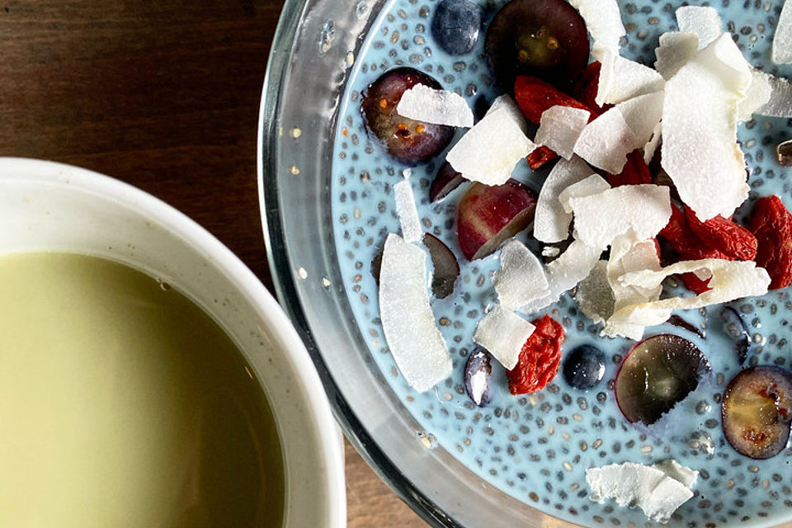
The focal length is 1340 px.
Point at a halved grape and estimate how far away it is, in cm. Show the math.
Pixel: (398, 126)
Endpoints: (379, 76), (426, 161)
Size in pixels = sqrt((426 - 379)**2 + (161 - 76)**2) = 97 px
Real size ~ 2.1 cm
Depth = focal length * real size / size in pixels = 1340 * 2.1 / 97 = 29.0 cm
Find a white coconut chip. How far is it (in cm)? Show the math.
Pixel: (707, 130)
Endpoints: (704, 219), (712, 43)
Size in pixels = sqrt((712 - 704)**2 + (219 - 43)**2) = 176 px
Real size ~ 3.7 cm
Depth = focal length * real size / size in pixels = 1340 * 3.7 / 176 = 28.2 cm
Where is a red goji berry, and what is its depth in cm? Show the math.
Pixel: (538, 358)
Endpoints: (520, 393), (555, 322)
Size in pixels = sqrt((555 - 520)**2 + (393 - 322)**2) = 79 px
Real size ~ 1.8 cm
Depth = focal length * real size / size in pixels = 1340 * 1.8 / 79 = 30.5 cm
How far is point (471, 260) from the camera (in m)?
0.293
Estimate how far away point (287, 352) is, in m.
0.239
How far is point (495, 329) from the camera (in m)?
0.291
